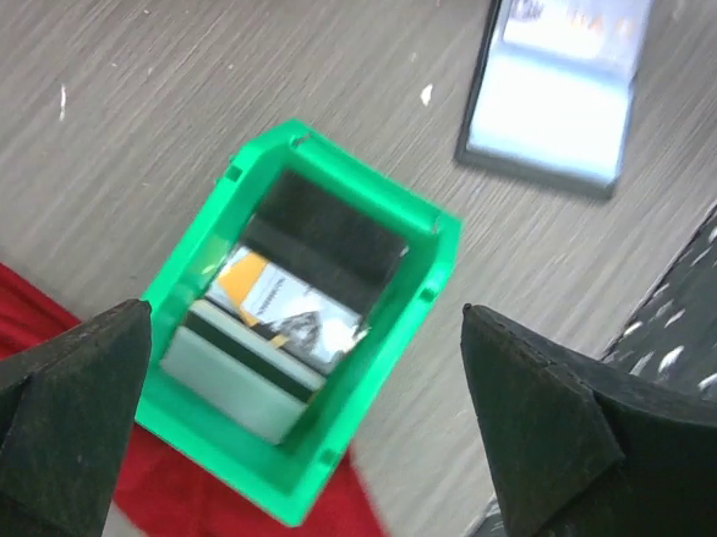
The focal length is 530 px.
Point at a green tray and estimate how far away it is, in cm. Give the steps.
Location: (279, 475)
Endpoints: (191, 459), (370, 168)
Size in pixels = sqrt((370 - 191)**2 + (459 - 168)**2) = 342 px
True size ~ 17.8 cm
Depth = focal length * true size / size in pixels = 530 * 17.8 / 342 = 27.6 cm
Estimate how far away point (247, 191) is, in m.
0.278
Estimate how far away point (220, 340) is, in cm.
30.1
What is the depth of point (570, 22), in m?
0.341
